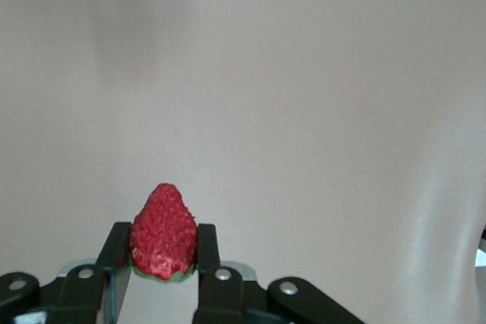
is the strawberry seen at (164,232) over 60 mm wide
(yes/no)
No.

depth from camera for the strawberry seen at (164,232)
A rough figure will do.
14 cm.

